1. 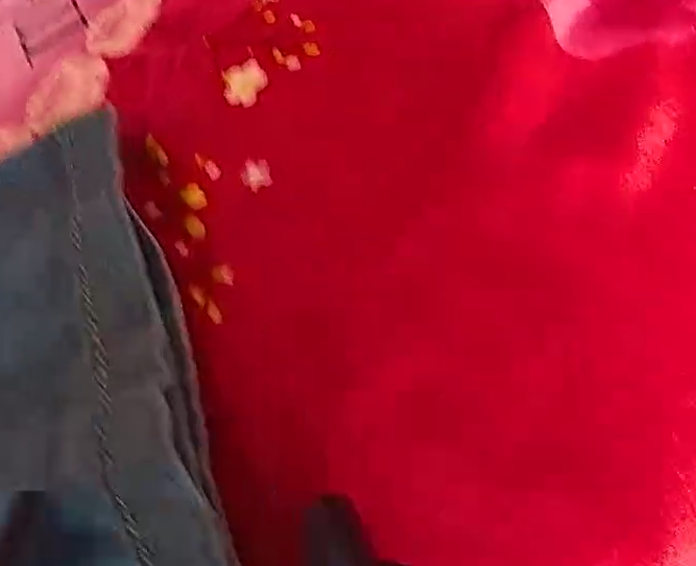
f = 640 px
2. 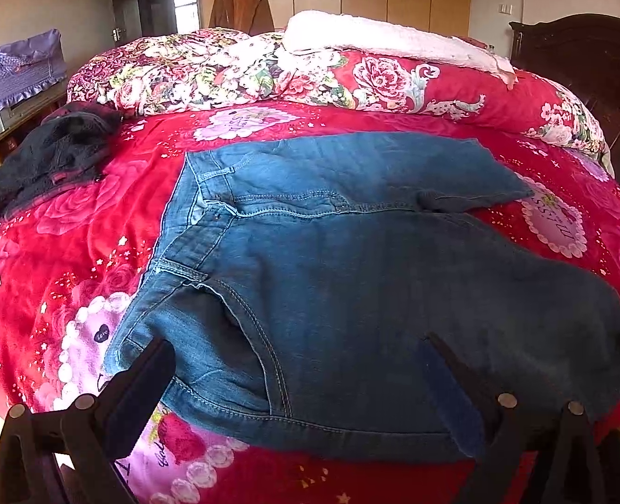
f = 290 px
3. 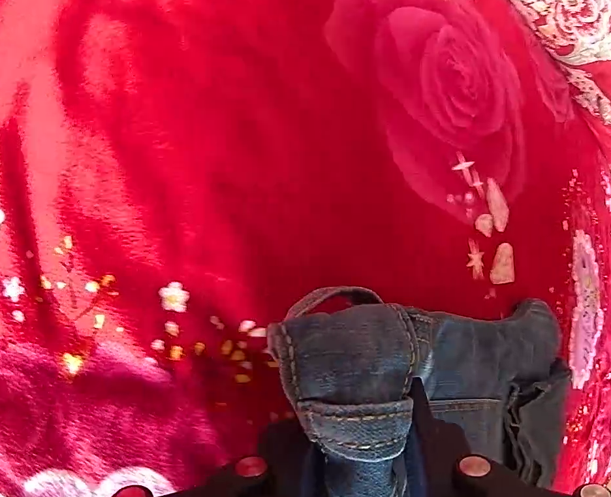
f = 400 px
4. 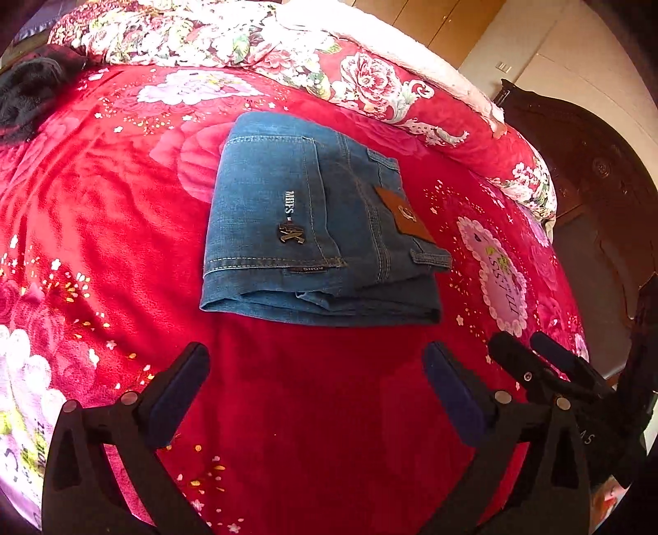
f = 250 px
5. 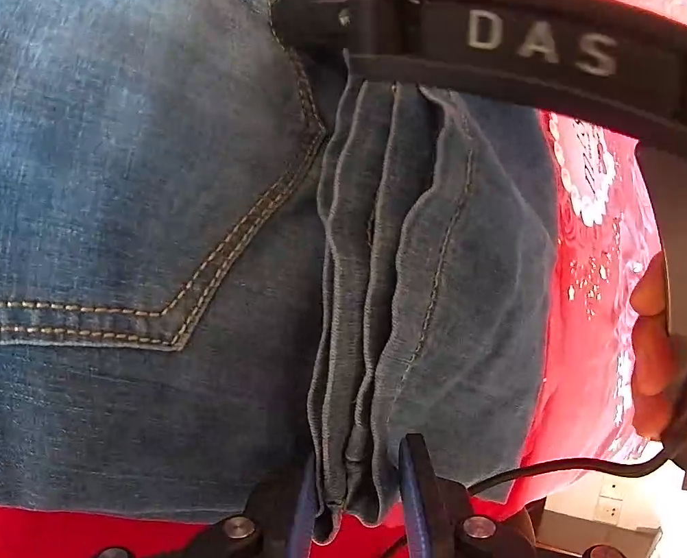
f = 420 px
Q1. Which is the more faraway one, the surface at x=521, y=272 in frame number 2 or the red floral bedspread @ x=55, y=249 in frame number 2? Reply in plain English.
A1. My answer is the red floral bedspread @ x=55, y=249 in frame number 2.

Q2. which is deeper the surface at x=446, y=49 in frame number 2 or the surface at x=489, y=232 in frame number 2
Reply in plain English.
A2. The surface at x=446, y=49 in frame number 2 is deeper.

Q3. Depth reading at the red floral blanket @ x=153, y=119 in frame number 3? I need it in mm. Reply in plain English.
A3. Somewhere near 141 mm.

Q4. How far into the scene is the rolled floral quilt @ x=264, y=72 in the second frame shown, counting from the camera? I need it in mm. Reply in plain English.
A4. It's roughly 575 mm from the lens.

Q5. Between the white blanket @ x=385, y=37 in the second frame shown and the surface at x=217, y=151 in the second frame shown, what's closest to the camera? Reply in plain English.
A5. Closer: the surface at x=217, y=151 in the second frame shown

